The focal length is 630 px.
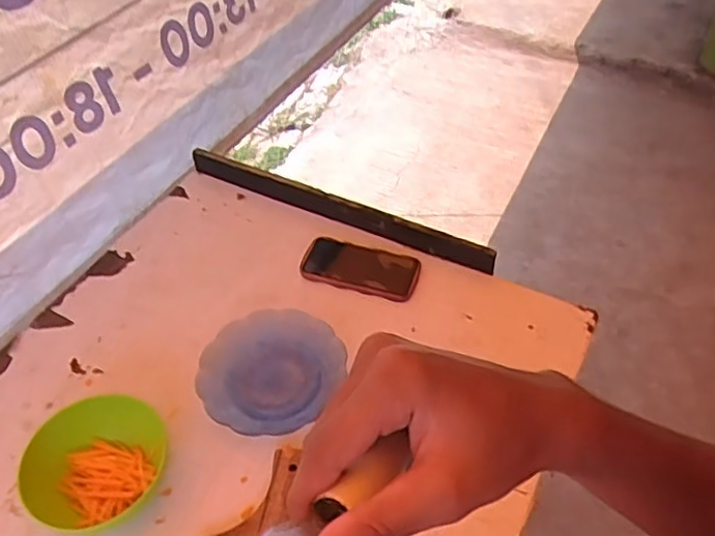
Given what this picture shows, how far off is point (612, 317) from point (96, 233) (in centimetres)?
134.4

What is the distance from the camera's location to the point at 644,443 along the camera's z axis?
29.9 centimetres

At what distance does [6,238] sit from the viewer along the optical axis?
2.838 ft

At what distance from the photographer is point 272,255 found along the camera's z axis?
3.155 feet

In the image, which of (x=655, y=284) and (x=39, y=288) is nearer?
(x=39, y=288)

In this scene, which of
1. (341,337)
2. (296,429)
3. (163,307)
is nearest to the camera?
(296,429)

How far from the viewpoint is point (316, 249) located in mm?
944

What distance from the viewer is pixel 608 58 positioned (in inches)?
97.80

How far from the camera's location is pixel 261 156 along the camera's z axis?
2.41 metres

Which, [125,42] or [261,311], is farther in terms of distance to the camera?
[125,42]

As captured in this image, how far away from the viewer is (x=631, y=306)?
176.1 centimetres

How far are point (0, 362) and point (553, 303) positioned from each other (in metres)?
0.74

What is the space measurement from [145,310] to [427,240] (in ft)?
1.38

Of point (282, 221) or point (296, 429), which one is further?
point (282, 221)

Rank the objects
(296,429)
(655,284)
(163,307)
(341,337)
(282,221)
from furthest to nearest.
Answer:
(655,284) > (282,221) > (163,307) > (341,337) > (296,429)

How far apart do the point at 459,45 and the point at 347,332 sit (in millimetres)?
2192

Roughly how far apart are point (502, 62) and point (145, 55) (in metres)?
1.92

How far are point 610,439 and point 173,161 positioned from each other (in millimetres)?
953

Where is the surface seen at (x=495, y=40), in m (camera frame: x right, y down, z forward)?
(0.594, -0.977, 2.717)

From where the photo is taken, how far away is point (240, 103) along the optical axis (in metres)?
1.23

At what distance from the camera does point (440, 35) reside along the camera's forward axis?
2745 mm

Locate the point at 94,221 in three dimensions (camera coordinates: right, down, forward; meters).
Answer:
(-0.416, -0.073, 1.000)

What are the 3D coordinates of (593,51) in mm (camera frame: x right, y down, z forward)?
(923, -850, 2476)
